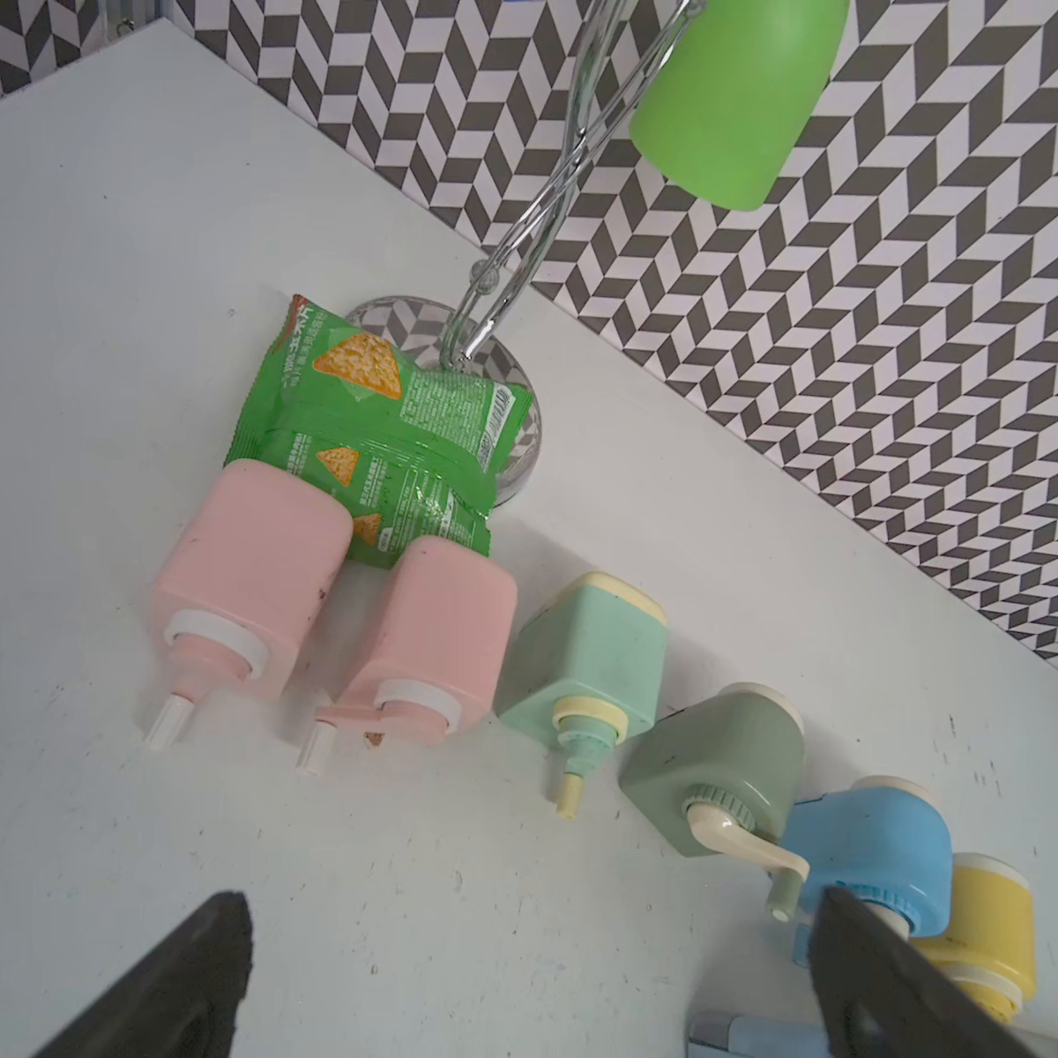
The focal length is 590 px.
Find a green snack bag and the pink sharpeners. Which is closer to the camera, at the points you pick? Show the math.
Green snack bag: at (382, 412), depth ≈ 29.9 cm
Pink sharpeners: at (252, 585), depth ≈ 21.6 cm
Depths: 21.6 < 29.9
Answer: pink sharpeners
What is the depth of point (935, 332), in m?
0.464
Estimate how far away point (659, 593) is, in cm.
44.1
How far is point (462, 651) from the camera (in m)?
0.246
